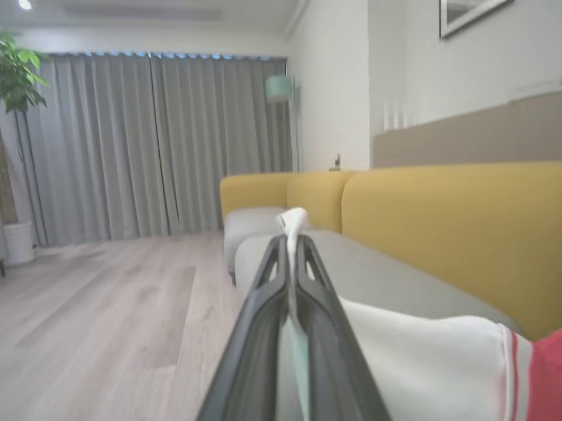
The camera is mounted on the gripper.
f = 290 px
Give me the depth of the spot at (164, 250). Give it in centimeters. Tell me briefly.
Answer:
275 centimetres.
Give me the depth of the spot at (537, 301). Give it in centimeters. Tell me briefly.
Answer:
60 centimetres.
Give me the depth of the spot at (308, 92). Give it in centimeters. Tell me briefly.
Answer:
292 centimetres.
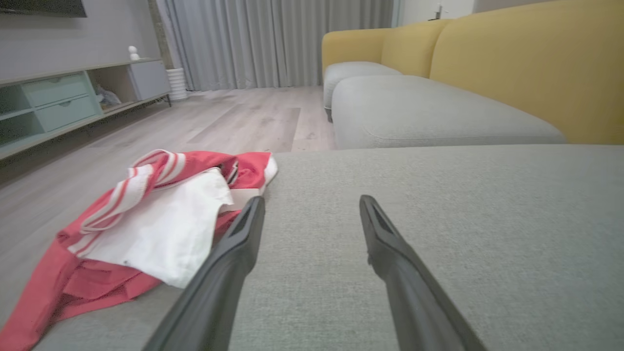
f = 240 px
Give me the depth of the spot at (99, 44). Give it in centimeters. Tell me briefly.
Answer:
206 centimetres.
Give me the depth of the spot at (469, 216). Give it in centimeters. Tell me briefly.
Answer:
25 centimetres.
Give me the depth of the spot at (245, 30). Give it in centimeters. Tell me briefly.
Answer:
321 centimetres.
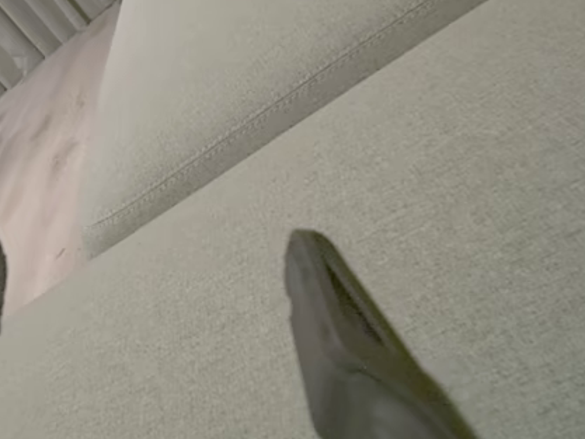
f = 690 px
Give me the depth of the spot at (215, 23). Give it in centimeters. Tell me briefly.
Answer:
77 centimetres.
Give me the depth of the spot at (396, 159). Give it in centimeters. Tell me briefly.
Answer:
35 centimetres.
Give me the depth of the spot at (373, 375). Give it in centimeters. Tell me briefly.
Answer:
9 centimetres.
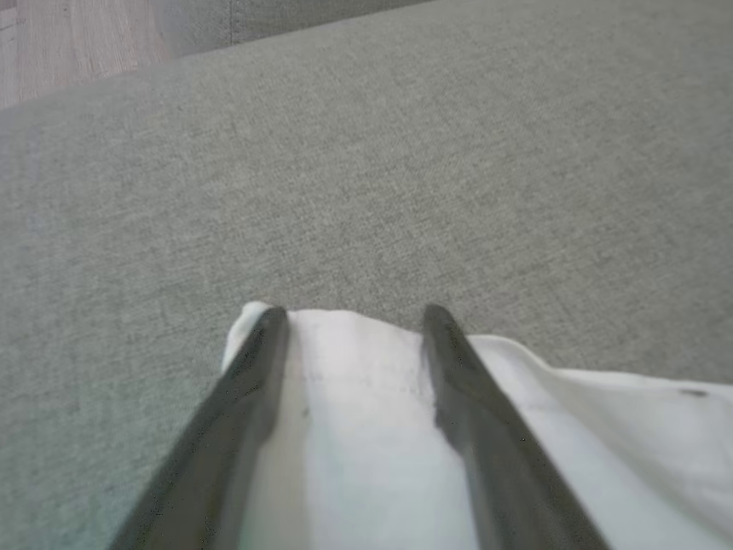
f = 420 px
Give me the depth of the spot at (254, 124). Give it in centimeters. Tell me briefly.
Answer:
13 centimetres.
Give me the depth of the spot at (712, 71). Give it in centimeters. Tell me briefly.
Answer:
14 centimetres.
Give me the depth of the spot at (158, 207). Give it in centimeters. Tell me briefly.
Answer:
11 centimetres.
